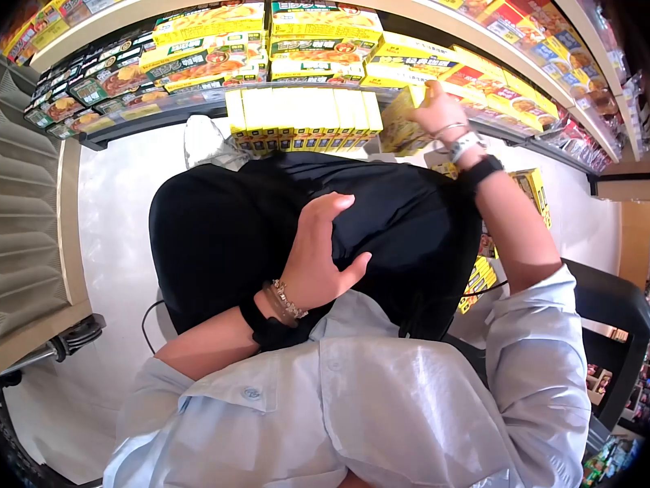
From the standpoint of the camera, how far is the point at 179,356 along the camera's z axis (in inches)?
9.14

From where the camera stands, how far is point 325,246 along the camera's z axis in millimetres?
248

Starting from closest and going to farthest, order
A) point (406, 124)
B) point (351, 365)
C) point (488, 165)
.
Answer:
point (351, 365), point (488, 165), point (406, 124)

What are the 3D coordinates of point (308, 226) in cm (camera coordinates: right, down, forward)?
(-1.7, -1.8, 25.4)

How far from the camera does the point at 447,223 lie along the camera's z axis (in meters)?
0.320

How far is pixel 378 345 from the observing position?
0.705 feet

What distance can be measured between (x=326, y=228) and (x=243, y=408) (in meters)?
0.178

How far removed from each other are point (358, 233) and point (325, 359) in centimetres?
22.8

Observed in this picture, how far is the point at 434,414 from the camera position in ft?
0.480

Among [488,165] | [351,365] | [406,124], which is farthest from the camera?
[406,124]

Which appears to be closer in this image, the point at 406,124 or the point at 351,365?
the point at 351,365

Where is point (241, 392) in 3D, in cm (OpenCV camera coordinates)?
(-6.5, 11.7, 16.2)

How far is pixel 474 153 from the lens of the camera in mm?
245

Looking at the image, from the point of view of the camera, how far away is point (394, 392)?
0.167 meters

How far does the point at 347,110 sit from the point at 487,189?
244mm

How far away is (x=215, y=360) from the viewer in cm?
23.1

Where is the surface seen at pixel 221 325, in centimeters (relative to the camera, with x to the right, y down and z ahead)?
(-11.7, 9.3, 25.8)

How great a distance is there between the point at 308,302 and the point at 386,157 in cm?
40.8

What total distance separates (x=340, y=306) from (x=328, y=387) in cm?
19.7

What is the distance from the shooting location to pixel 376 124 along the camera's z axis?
37.2 centimetres

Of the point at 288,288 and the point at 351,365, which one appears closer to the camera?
the point at 351,365

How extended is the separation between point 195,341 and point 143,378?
0.086 metres
